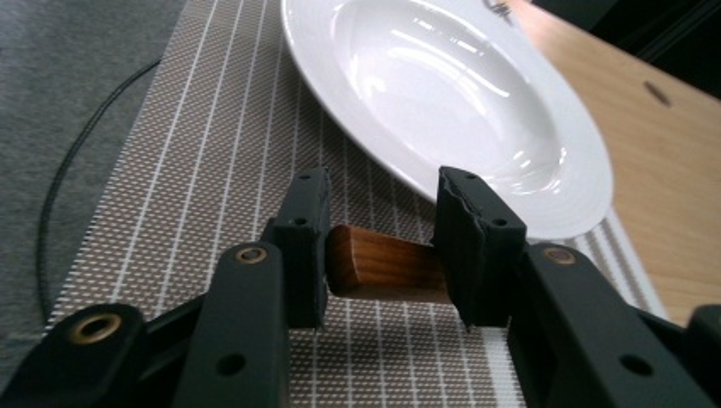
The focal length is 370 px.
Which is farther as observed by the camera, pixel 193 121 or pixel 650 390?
pixel 193 121

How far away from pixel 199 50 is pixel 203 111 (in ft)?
0.133

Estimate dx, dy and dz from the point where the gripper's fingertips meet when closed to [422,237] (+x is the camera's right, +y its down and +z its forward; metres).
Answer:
(0.020, 0.014, 0.064)

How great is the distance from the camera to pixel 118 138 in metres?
0.818

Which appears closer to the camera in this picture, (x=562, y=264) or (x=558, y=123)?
(x=562, y=264)

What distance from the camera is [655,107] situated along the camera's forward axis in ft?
1.492

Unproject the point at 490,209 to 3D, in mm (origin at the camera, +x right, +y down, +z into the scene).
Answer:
(30, 1, 84)

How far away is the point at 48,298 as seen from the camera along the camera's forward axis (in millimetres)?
613

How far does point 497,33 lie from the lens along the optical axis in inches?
10.61

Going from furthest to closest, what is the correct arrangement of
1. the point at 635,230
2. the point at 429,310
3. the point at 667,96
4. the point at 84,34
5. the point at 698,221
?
1. the point at 84,34
2. the point at 667,96
3. the point at 698,221
4. the point at 635,230
5. the point at 429,310

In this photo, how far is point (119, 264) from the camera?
0.116 metres

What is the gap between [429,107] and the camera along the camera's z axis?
0.752ft

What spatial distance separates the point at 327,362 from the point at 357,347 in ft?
0.043

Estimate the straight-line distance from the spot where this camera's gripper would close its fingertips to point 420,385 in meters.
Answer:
0.071

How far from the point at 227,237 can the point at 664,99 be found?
0.598 m

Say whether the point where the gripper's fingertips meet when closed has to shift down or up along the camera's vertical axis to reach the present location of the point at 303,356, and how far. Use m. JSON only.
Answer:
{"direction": "down", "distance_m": 0.049}

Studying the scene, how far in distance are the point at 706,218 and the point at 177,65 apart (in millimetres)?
441

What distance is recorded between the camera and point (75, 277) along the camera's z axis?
0.359ft

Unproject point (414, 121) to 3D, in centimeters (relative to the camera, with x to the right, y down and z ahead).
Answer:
(3.1, -4.8, 21.6)

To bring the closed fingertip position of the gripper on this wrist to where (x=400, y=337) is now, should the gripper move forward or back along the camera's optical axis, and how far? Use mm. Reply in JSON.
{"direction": "forward", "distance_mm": 32}

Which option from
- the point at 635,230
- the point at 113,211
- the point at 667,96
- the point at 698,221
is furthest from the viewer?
the point at 667,96

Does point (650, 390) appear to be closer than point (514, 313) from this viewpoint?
Yes

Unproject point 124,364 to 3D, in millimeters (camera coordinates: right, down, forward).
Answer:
(-34, 23, 52)

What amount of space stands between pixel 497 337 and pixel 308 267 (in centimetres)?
11.9

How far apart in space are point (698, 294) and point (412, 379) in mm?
247

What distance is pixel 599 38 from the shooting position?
1629 millimetres

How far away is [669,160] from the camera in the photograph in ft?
1.233
